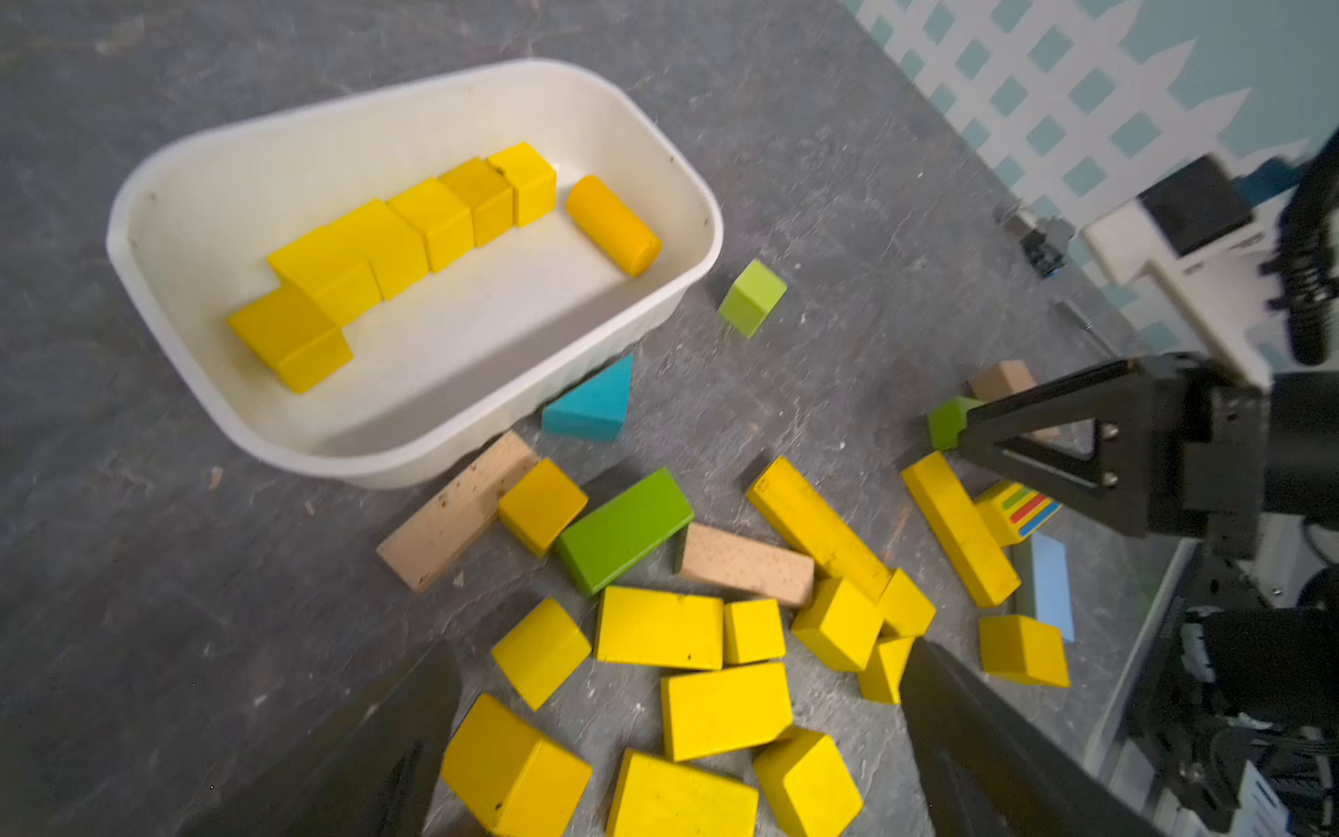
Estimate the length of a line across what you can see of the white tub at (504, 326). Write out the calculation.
Actual size ≈ 25.2 cm
Opposite edges: (189, 385), (624, 94)
Size in pixels = √((624 − 189)² + (385 − 94)²) = 523 px
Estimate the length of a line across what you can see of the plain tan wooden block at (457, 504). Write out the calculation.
Actual size ≈ 2.7 cm
Opposite edges: (443, 488), (482, 532)
Size in pixels = √((482 − 443)² + (532 − 488)²) = 59 px
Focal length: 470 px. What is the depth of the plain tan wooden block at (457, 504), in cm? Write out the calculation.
Depth = focal length × actual size ÷ size in pixels = 470 × 2.7 ÷ 59 = 21.5 cm
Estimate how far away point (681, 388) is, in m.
0.291
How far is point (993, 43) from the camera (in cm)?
52.7
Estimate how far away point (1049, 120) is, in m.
0.518
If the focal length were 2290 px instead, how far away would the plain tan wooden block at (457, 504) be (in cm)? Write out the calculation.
Depth = focal length × actual size ÷ size in pixels = 2290 × 2.7 ÷ 59 = 104.8 cm
